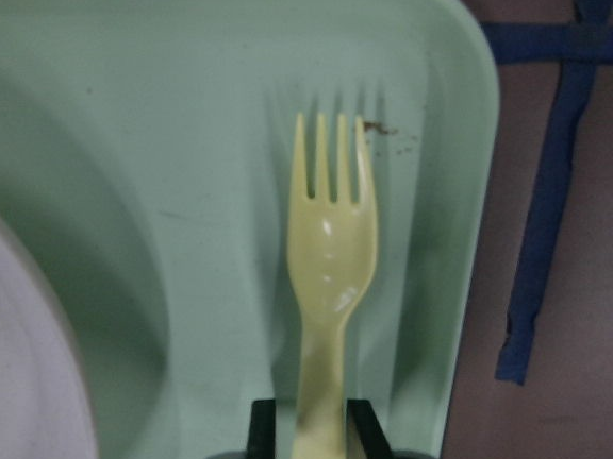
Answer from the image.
In the image from the wrist camera, what shift lines the gripper up on the plate located at (13, 438)?
=> I'd say 9.6 centimeters to the left and 0.0 centimeters down.
Starting from the current fingertip position, how should the arm move in the gripper frame to reach the fork located at (332, 232)?
=> To get to the fork located at (332, 232): 0.4 centimeters to the right, 6.7 centimeters up and 1.8 centimeters back.
In this picture, how far from the camera is the plate located at (13, 438)?
=> Roughly 15.7 centimeters from the viewpoint.
